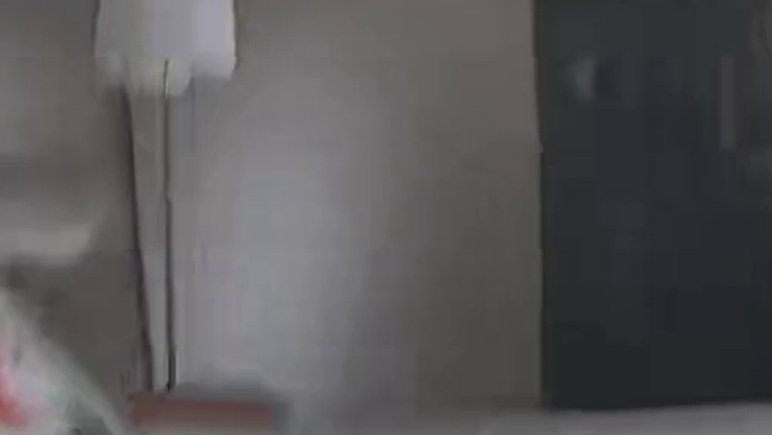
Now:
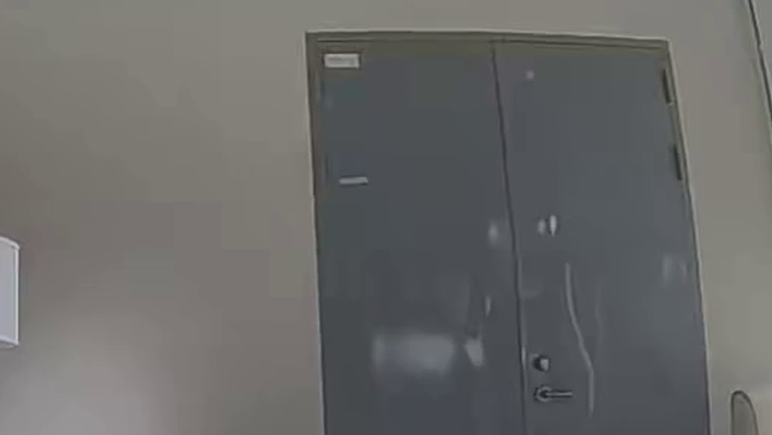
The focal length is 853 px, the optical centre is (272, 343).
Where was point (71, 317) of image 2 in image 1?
[274, 35]
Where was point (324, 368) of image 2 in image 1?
[538, 89]
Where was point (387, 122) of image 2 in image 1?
out of view
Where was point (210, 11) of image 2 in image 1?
out of view
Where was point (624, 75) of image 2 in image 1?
out of view
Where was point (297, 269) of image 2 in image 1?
out of view
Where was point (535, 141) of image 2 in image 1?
out of view
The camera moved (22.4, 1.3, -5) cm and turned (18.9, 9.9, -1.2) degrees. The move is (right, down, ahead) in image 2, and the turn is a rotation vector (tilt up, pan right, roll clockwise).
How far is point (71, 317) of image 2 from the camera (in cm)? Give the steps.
In image 1: (274, 35)
Lens distortion: too large to triangulate
Estimated depth: about 293.9 cm
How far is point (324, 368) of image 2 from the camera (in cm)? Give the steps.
In image 1: (538, 89)
Lens distortion: too large to triangulate
Estimated depth: about 294.2 cm
